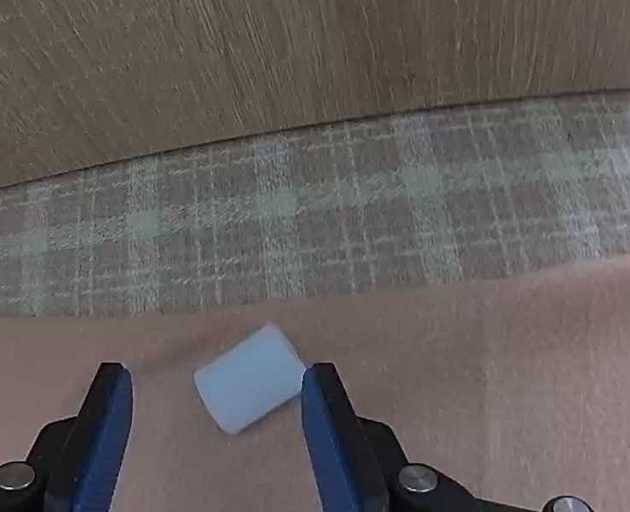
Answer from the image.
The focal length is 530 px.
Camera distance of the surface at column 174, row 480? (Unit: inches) I'd say 5.5 inches.
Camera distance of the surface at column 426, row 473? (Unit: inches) I'd say 3.3 inches.
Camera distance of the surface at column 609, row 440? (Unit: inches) I'd say 5.0 inches.
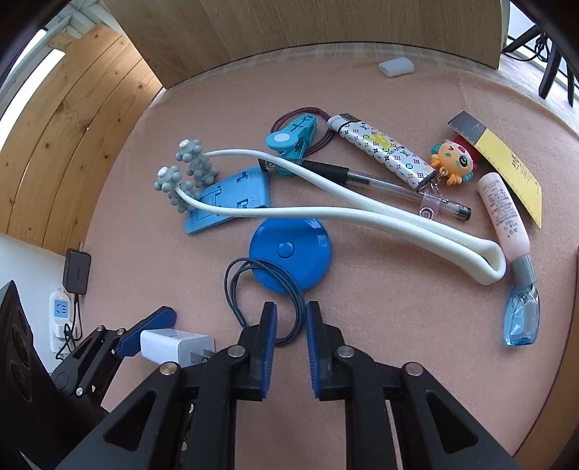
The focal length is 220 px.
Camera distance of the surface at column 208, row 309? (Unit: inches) I'd say 6.1 inches.
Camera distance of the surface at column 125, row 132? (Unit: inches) I'd say 11.5 inches.
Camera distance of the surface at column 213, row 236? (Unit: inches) I'd say 6.6 inches.
